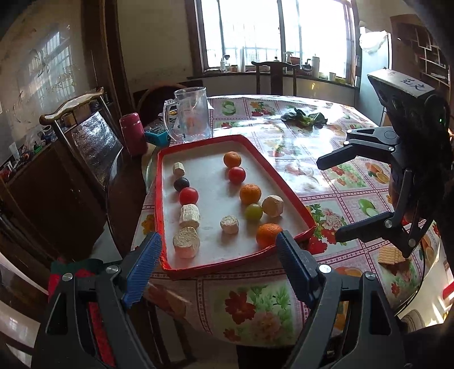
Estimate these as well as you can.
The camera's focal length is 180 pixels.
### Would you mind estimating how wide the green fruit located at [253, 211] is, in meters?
0.027 m

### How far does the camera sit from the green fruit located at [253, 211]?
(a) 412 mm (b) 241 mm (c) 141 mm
b

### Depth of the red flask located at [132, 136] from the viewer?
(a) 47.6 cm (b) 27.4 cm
a

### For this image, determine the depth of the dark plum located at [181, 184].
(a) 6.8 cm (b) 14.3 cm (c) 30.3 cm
c

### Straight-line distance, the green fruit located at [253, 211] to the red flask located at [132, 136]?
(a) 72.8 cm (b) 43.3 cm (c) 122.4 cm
b

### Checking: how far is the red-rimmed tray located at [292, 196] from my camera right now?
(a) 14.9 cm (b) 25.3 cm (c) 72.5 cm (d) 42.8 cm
b

